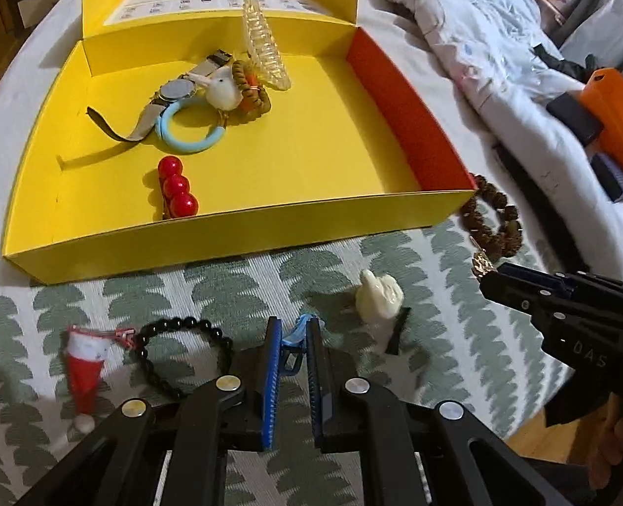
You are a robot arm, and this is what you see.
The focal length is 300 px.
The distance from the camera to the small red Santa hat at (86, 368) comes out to 137 millimetres.
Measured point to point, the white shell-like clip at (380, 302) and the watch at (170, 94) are 246 millimetres apart.
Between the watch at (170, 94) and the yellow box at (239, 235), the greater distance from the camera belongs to the watch.
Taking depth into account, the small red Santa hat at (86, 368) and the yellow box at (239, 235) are 129 millimetres apart.
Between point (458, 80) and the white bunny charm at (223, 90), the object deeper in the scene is point (458, 80).
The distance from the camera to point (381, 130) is 282 millimetres.
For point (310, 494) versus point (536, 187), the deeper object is point (536, 187).
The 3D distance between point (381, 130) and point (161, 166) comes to 207 millimetres.
